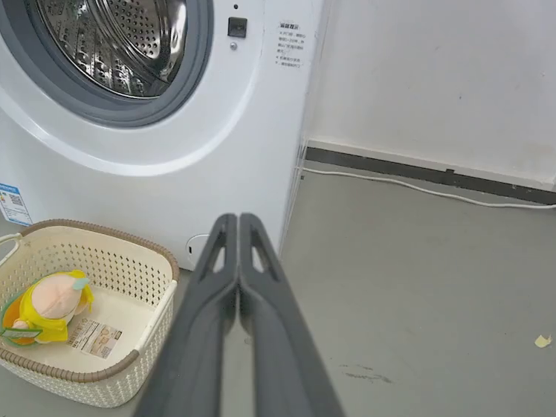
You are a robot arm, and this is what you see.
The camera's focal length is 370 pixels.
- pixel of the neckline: Not in the image
- less depth (the point at (409, 67) vs the point at (348, 292)): The point at (348, 292)
- closest to lens, the point at (531, 409) or the point at (342, 266): The point at (531, 409)
- the cream perforated basket depth: 24.1 inches
- direct distance the point at (39, 56)–the white washing machine @ (172, 154): 10.1 inches
